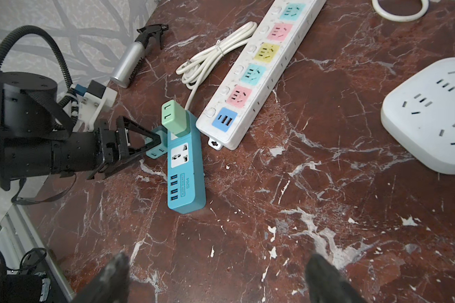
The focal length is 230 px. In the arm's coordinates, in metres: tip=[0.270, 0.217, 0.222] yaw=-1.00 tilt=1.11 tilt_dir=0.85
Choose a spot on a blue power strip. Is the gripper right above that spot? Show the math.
Blue power strip: at (187, 200)
Where the gripper would land: (309, 280)
Gap right in the image: about -0.142 m
Gap up in the image: about 0.096 m
Image right, in the arm's axes = (cos(yaw), sin(yaw)) = (cos(-1.00), sin(-1.00)) = (0.540, -0.841)
Image up, in the arm's axes = (-sin(yaw), cos(yaw)) = (0.841, 0.540)
Move = gap right * image right + gap up * image up = -0.142 * (0.540, -0.841) + 0.096 * (0.841, 0.540) = (0.004, 0.171) m
Target = tip + move = (0.270, 0.217) + (0.004, 0.171) = (0.274, 0.388) m
Distance to move = sqrt(0.004^2 + 0.171^2) = 0.171 m
Lined up (within 0.02 m)? 0.171 >= 0.02, so no
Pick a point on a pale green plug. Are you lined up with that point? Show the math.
Pale green plug: at (173, 113)
Where the gripper would land: (309, 280)
Gap right in the image: about -0.144 m
Gap up in the image: about 0.211 m
Image right, in the arm's axes = (cos(yaw), sin(yaw)) = (cos(-1.00), sin(-1.00)) = (0.540, -0.841)
Image up, in the arm's axes = (-sin(yaw), cos(yaw)) = (0.841, 0.540)
Move = gap right * image right + gap up * image up = -0.144 * (0.540, -0.841) + 0.211 * (0.841, 0.540) = (0.100, 0.235) m
Target = tip + move = (0.270, 0.217) + (0.100, 0.235) = (0.370, 0.452) m
Distance to move = sqrt(0.100^2 + 0.235^2) = 0.255 m
Lined up (within 0.02 m)? 0.255 >= 0.02, so no
